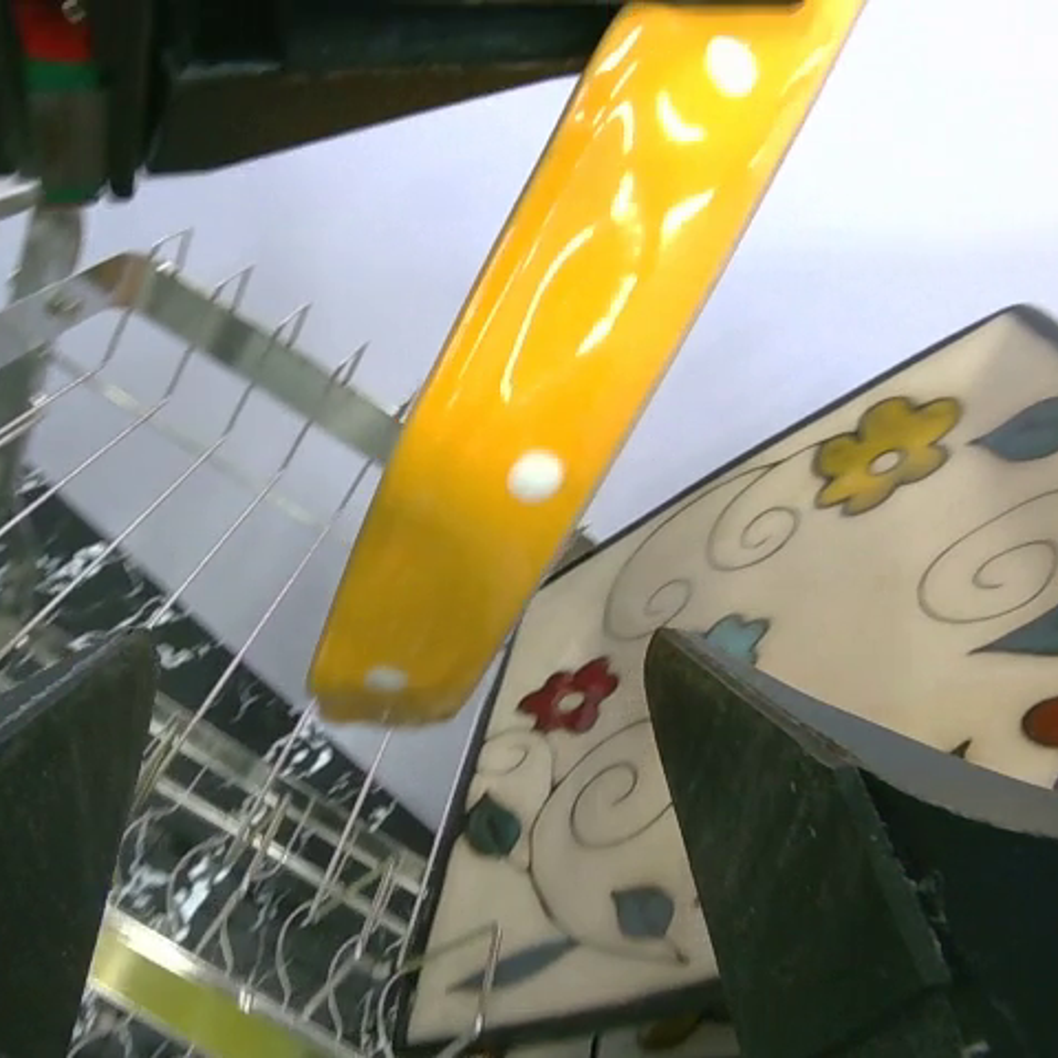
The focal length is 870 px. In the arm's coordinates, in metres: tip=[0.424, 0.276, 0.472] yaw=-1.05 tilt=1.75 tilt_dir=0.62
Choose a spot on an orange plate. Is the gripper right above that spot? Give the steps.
Orange plate: at (691, 104)
Spot straight below the gripper: (397, 650)
Offset right in the image ≈ -0.009 m, ignoring height (the point only appears right of the landing spot because of the viewpoint)
Offset up in the image ≈ 0.002 m
Image right, in the arm's axes = (cos(yaw), sin(yaw)) = (cos(-1.05), sin(-1.05)) = (0.498, -0.867)
Image up, in the arm's axes = (-sin(yaw), cos(yaw)) = (0.867, 0.498)
Move = offset right * image right + offset up * image up = -0.009 * (0.498, -0.867) + 0.002 * (0.867, 0.498) = (-0.003, 0.009) m
Goal = tip + move = (0.424, 0.276) + (-0.003, 0.009) = (0.421, 0.285) m
Length of the move = sqrt((-0.003)^2 + 0.009^2) = 0.009 m
Lined up (within 0.02 m)? 0.009 < 0.02, so yes
